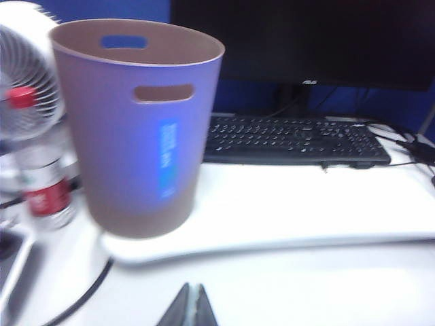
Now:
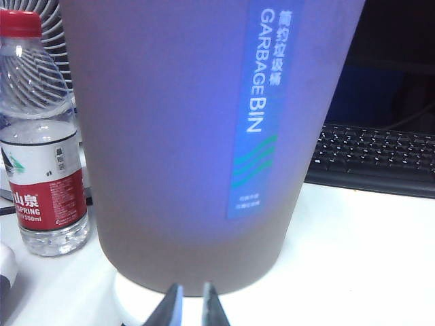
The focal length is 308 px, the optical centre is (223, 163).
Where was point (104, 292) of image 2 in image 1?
[94, 244]
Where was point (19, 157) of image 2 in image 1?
[30, 176]
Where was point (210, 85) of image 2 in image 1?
[142, 153]
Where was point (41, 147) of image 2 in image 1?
[43, 169]
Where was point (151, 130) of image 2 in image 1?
[119, 170]
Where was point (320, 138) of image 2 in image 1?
[222, 130]
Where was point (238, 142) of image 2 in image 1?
[158, 170]
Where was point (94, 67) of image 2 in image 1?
[89, 146]
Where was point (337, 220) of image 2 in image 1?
[227, 187]
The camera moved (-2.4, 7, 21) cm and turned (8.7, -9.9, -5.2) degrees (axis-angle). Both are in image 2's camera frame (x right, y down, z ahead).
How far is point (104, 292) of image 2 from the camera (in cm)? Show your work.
In image 1: (94, 244)
Lens distortion: small
With the camera's turn undone = (94, 244) rotated by (-8.7, 9.9, 5.2) degrees = (140, 280)
Parallax in x = 140 - 104 = 36 px
Pixels from centre = 140 - 223 = -83 px
Depth = (focal length * move right - pixels from centre * move ahead) / parallax = (308 * (-2.4) - (-83) * 21) / 36 = (-739.2 - (-1743)) / 36 = 1003.8 / 36 = 27.9 cm
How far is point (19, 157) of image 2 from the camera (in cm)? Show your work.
In image 1: (30, 176)
Lens distortion: small
With the camera's turn undone = (30, 176) rotated by (-8.7, 9.9, 5.2) degrees = (93, 206)
Parallax in x = 93 - 19 = 74 px
Pixels from centre = 93 - 223 = -130 px
Depth = (focal length * move right - pixels from centre * move ahead) / parallax = (308 * (-2.4) - (-130) * 21) / 74 = (-739.2 - (-2730)) / 74 = 1990.8 / 74 = 26.9 cm
